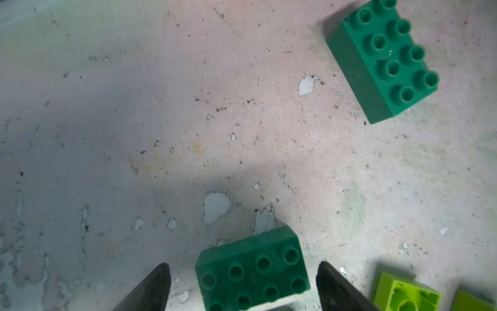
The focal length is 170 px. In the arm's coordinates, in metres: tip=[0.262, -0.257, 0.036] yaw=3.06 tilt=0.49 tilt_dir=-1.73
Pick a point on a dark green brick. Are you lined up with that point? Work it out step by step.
Dark green brick: pixel (253, 271)
Spot straight below the gripper: (240, 268)
Error right in the picture: about 0.007 m
Error up in the picture: about -0.002 m
Picture right, in the arm's axes = (cos(yaw), sin(yaw)) = (cos(3.06), sin(3.06)) = (-0.997, 0.082)
Picture up, in the arm's axes = (-sin(yaw), cos(yaw)) = (-0.082, -0.997)
Move = error right * picture right + error up * picture up = 0.007 * (-0.997, 0.082) + (-0.002) * (-0.082, -0.997) = (-0.007, 0.003) m
New position = tip + move = (0.262, -0.257) + (-0.007, 0.003) = (0.255, -0.254) m
Distance to move = sqrt((-0.007)^2 + 0.003^2) = 0.008 m
Lined up (within 0.02 m)? 0.008 < 0.02, so yes
